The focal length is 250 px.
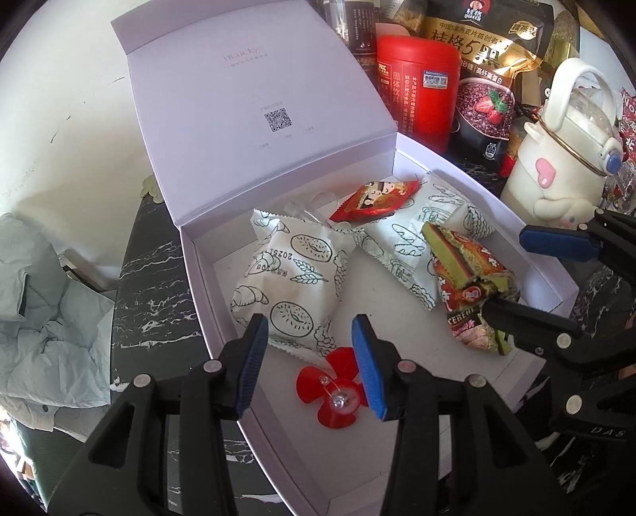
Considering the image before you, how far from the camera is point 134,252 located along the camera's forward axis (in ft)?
0.81

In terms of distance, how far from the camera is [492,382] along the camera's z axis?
0.12 meters

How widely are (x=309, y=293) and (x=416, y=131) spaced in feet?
0.75

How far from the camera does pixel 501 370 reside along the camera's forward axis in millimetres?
124

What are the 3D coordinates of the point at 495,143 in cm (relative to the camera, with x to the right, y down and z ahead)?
(24.2, -14.5, 22.8)

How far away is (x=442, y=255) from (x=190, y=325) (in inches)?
7.77

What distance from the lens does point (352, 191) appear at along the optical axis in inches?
9.45

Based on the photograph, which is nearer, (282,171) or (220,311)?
(220,311)

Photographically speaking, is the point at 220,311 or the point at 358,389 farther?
the point at 220,311

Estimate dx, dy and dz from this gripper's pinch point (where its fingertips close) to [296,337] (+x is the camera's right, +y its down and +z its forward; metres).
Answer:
(-0.008, 0.015, 0.009)

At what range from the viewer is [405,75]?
0.19 metres

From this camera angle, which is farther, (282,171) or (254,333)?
(282,171)

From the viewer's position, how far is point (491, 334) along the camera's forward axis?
0.12m

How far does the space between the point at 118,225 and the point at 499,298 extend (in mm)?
691

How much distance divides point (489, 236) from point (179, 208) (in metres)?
0.26

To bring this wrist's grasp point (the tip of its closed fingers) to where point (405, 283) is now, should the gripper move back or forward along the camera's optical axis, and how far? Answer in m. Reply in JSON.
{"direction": "forward", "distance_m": 0.034}

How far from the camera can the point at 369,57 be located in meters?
0.21

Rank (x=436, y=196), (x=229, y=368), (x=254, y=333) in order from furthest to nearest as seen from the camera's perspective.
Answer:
1. (x=436, y=196)
2. (x=254, y=333)
3. (x=229, y=368)

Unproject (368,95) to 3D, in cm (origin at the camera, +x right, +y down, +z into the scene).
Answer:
(5.8, -15.8, 20.0)

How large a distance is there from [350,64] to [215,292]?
0.25 m

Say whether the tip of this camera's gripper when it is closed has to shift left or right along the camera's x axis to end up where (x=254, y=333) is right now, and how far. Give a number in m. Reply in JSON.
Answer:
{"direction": "left", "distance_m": 0.023}

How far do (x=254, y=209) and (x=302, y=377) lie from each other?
13.5cm

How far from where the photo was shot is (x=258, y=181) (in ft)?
0.60

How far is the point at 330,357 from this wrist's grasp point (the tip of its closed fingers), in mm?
30

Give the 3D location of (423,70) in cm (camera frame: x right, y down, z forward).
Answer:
(11.5, -18.8, 17.6)

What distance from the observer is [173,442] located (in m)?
0.12

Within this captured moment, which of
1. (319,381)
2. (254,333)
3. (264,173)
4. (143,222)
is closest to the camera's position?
(254,333)
